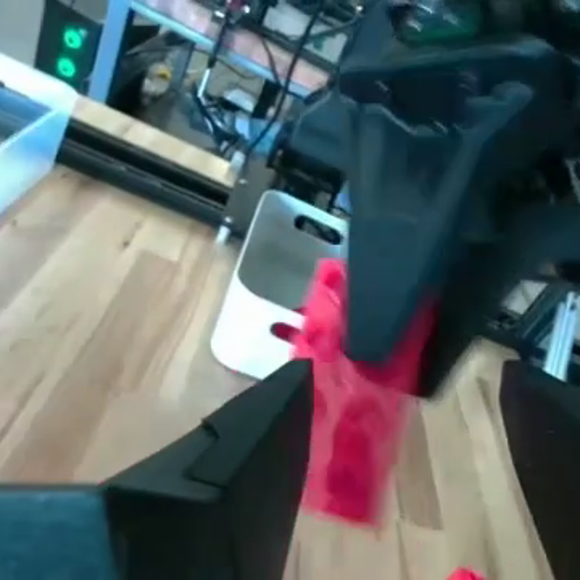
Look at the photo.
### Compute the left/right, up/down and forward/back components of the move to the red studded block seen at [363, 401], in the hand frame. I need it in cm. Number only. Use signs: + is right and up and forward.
(-1.2, -1.7, +2.2)

